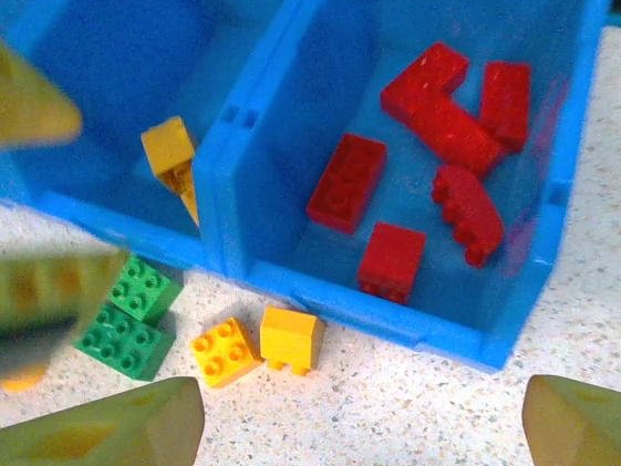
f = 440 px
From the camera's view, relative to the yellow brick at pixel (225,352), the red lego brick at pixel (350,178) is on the right.
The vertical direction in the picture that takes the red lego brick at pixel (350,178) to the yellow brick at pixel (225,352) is down.
